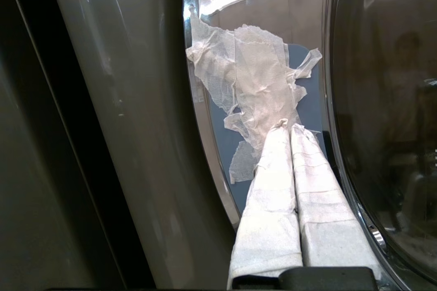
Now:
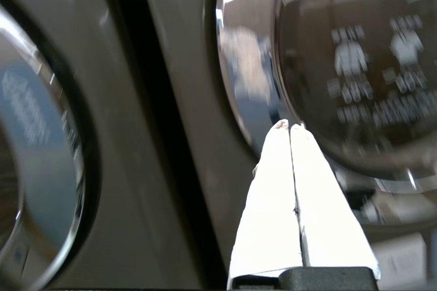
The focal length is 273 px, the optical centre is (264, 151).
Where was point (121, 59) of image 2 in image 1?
out of view
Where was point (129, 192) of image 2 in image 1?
out of view
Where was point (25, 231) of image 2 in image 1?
out of view
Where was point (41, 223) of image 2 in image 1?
out of view
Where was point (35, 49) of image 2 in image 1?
out of view
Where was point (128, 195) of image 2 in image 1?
out of view
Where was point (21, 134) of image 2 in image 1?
out of view
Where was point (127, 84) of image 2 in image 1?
out of view
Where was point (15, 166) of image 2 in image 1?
out of view
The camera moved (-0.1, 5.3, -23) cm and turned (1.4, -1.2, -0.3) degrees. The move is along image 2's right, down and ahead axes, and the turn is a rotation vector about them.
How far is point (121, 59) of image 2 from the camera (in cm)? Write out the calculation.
Same point in image 1: out of view, so can't triangulate
Depth by eye ≈ 33.9 cm
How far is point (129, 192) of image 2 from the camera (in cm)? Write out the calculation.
Same point in image 1: out of view, so can't triangulate
Depth by eye ≈ 37.4 cm
